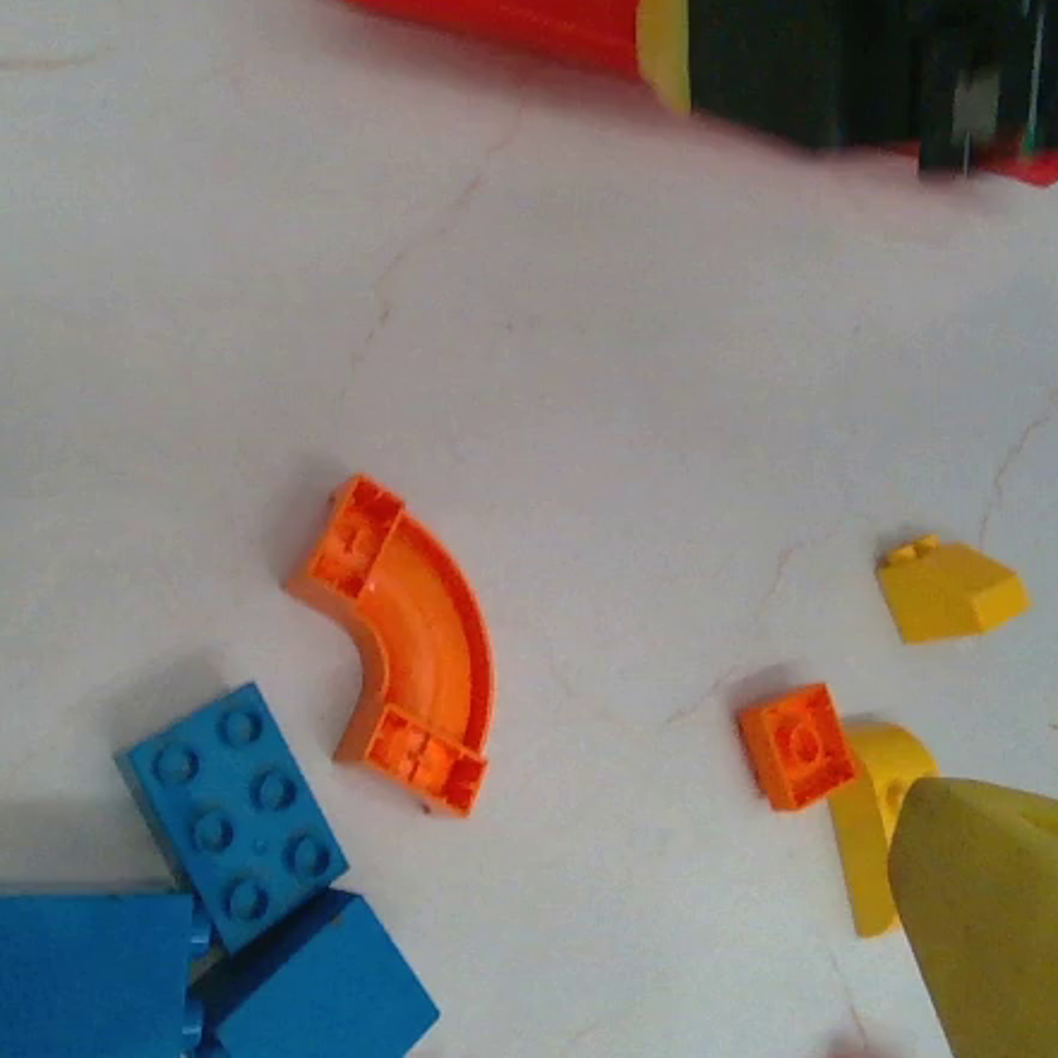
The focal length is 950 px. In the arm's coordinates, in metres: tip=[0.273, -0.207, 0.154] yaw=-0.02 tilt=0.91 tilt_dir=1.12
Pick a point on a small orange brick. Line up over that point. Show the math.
Small orange brick: pixel (795, 740)
Going straight down, the gripper lands at: (129, 829)
Offset right in the picture ≈ 0.198 m
Offset up in the picture ≈ 0.024 m
Picture right, in the arm's axes = (cos(yaw), sin(yaw)) = (cos(-0.02), sin(-0.02)) = (1.000, -0.020)
Picture up, in the arm's axes = (-sin(yaw), cos(yaw)) = (0.020, 1.000)
Move = offset right * picture right + offset up * picture up = 0.198 * (1.000, -0.020) + 0.024 * (0.020, 1.000) = (0.198, 0.020) m
New position = tip + move = (0.273, -0.207) + (0.198, 0.020) = (0.471, -0.187) m
Length of the move = sqrt(0.198^2 + 0.020^2) = 0.199 m
Already lined up (within 0.02 m)? 0.199 >= 0.02, so no
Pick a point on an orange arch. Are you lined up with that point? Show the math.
Orange arch: pixel (380, 572)
Going straight down, the gripper lands at: (129, 829)
Offset right in the picture ≈ 0.056 m
Offset up in the picture ≈ 0.062 m
Picture right, in the arm's axes = (cos(yaw), sin(yaw)) = (cos(-0.02), sin(-0.02)) = (1.000, -0.020)
Picture up, in the arm's axes = (-sin(yaw), cos(yaw)) = (0.020, 1.000)
Move = offset right * picture right + offset up * picture up = 0.056 * (1.000, -0.020) + 0.062 * (0.020, 1.000) = (0.057, 0.061) m
New position = tip + move = (0.273, -0.207) + (0.057, 0.061) = (0.330, -0.146) m
Length of the move = sqrt(0.057^2 + 0.061^2) = 0.083 m
Lined up (within 0.02 m)? 0.083 >= 0.02, so no
